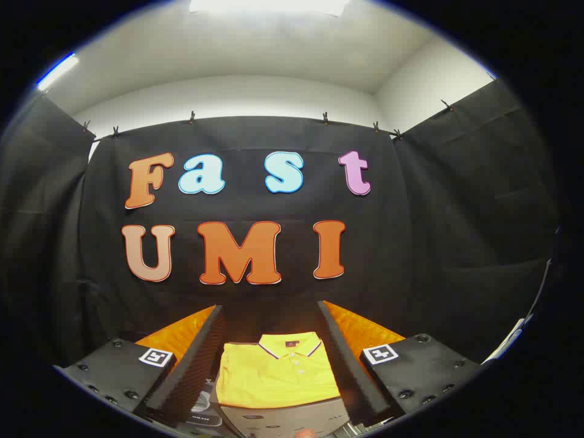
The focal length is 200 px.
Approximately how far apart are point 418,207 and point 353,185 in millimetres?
536

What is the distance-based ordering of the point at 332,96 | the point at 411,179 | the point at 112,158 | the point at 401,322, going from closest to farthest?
the point at 112,158, the point at 401,322, the point at 411,179, the point at 332,96

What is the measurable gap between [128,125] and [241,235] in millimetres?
1584

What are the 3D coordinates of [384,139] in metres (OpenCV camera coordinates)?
(0.716, -0.690, 1.249)

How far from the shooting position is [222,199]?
86.9cm

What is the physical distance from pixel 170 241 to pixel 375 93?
270.2 centimetres

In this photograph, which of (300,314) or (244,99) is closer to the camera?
(300,314)

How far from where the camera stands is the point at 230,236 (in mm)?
833

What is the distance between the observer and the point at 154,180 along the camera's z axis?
2.617ft

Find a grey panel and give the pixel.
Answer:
(284, 420)

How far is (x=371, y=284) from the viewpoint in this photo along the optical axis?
96.7cm

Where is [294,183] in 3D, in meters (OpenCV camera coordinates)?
(0.013, -0.206, 0.978)

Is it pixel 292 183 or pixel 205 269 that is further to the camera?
pixel 292 183

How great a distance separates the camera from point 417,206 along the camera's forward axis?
1143 mm

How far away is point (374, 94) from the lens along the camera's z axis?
1.779 meters

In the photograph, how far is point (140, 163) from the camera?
2.581 ft

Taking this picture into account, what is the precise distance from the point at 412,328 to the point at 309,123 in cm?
170.9

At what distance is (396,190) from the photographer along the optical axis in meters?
1.162
